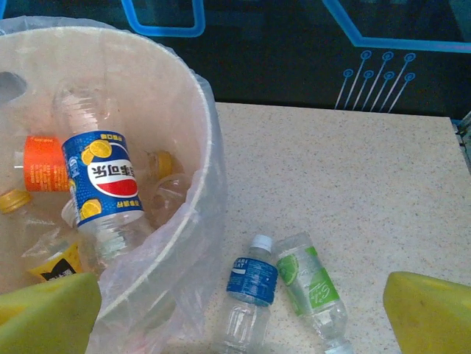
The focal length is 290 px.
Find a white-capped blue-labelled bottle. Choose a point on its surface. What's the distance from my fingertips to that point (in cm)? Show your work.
Where the fingertips would meet: pixel (240, 287), depth ≈ 9.3 cm
White-capped blue-labelled bottle: pixel (244, 315), depth ≈ 34.8 cm
Ahead = object depth - fingertip depth = 34.8 - 9.3 = 25.5 cm
Right of the fingertips ≈ 0.8 cm
Down from the fingertips ≈ 12.9 cm
Total distance = √(ahead² + right² + down²) = √(25.5² + 0.8² + 12.9²) = 28.6 cm
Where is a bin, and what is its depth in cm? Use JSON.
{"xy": [156, 289], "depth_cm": 15.5}
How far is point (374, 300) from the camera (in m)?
0.41
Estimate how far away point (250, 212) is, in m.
0.48
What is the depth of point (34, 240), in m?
0.31
